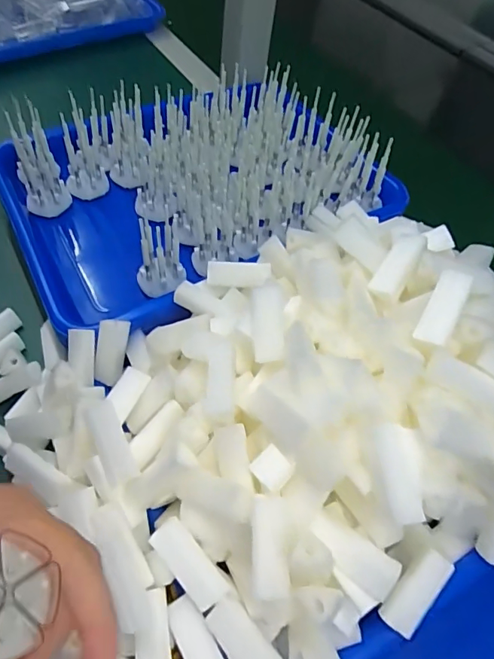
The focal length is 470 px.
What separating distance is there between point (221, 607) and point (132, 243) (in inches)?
11.66

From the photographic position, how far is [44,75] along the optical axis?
0.630 metres

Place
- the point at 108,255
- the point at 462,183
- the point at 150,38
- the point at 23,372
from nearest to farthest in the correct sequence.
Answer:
the point at 23,372 → the point at 108,255 → the point at 150,38 → the point at 462,183

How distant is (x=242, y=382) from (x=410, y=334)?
10.1 cm

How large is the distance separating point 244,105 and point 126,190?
0.149 metres

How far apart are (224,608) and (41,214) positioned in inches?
13.51

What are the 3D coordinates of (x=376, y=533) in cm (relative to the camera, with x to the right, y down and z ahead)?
(6.7, 10.6, 26.3)

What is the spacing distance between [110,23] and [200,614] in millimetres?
756

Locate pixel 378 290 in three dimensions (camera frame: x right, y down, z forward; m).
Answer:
(0.082, -0.026, 0.304)

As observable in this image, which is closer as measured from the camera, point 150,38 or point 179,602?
point 179,602

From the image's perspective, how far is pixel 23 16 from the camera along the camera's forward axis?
0.642m

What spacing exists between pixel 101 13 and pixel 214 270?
0.575m

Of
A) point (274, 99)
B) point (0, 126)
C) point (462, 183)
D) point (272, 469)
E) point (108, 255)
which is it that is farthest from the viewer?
point (462, 183)

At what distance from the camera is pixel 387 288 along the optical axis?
1.000ft

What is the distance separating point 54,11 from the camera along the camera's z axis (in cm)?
64.5

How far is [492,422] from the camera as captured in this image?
0.884 feet

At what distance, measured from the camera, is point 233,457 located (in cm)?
27.0

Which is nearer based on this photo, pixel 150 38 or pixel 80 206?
pixel 80 206

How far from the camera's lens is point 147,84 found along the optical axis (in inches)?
26.27

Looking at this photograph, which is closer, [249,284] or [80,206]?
[249,284]

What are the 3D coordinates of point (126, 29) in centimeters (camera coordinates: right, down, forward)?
(-18.4, -45.5, 67.9)

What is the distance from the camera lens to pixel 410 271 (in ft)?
1.003

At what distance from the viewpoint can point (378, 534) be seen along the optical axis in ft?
0.862
